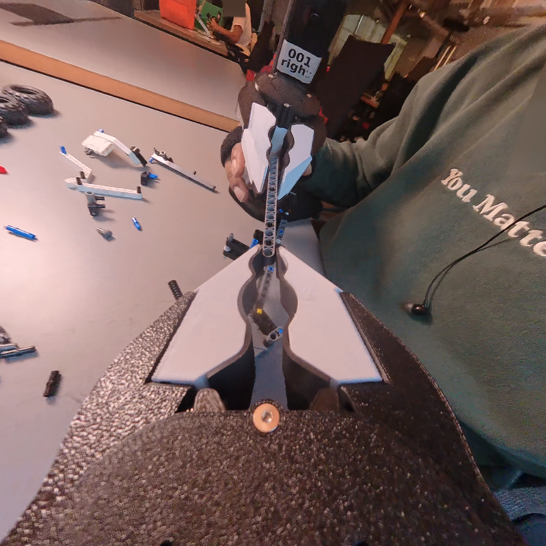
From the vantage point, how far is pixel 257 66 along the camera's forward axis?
103.45 inches

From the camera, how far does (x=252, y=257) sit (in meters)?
0.122

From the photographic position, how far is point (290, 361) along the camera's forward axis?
73 millimetres

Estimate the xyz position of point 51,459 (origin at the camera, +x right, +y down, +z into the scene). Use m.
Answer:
(-0.130, 0.110, 0.135)

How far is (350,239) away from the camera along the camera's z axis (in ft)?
0.997

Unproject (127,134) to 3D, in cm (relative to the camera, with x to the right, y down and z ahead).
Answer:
(-27.0, -25.8, 42.5)

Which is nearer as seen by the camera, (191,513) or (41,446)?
(191,513)

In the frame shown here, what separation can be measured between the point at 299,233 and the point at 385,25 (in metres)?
7.198

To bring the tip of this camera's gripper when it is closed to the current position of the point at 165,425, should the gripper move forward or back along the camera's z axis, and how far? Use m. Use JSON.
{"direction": "back", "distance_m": 0.102}

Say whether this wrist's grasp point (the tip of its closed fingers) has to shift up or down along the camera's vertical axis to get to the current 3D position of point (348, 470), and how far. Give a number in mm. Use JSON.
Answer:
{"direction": "down", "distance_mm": 53}

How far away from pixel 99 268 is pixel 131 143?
0.302 metres

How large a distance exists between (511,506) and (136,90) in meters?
0.865

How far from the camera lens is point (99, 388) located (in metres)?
0.064

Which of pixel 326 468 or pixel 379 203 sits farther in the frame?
pixel 379 203

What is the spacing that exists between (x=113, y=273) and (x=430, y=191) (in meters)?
0.338

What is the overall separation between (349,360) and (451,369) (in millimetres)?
189

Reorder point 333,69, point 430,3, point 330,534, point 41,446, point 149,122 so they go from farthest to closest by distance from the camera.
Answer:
point 430,3 → point 333,69 → point 149,122 → point 41,446 → point 330,534

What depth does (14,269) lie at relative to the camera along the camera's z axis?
7.86 inches

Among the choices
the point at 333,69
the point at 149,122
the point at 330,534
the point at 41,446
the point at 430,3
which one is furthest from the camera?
the point at 430,3

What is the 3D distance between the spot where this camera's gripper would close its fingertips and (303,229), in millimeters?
269

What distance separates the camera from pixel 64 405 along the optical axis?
0.152 metres

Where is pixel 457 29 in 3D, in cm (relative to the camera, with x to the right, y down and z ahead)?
(357.9, -473.5, 445.3)

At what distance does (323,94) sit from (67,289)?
1321 mm

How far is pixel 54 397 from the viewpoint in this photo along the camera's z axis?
0.503 ft

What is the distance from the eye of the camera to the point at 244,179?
233 mm

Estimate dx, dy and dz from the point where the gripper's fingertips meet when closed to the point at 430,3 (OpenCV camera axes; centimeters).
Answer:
(309.9, -529.7, 435.8)
